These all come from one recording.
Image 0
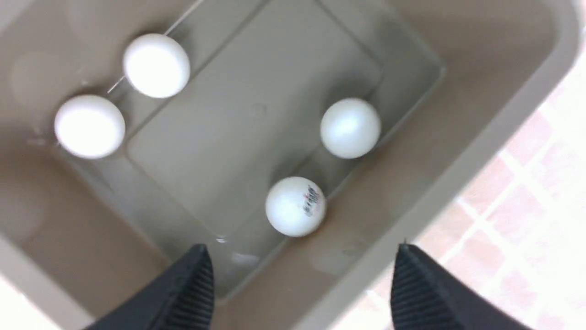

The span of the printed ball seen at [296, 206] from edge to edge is 4.0cm.
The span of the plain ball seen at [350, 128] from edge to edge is 4.0cm.
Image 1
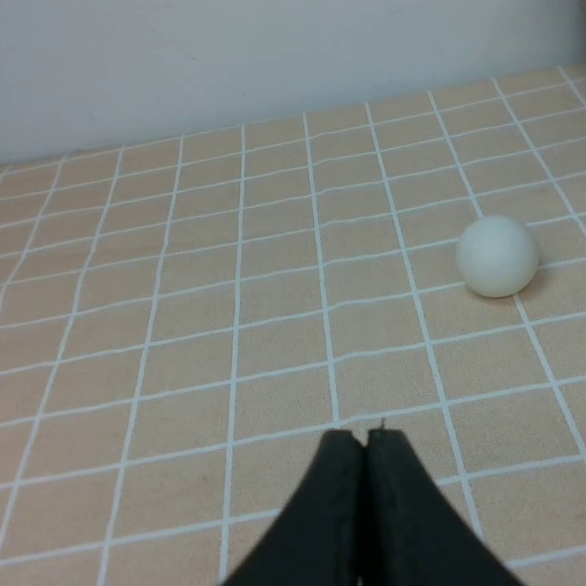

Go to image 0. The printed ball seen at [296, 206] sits 26.3cm from the camera.
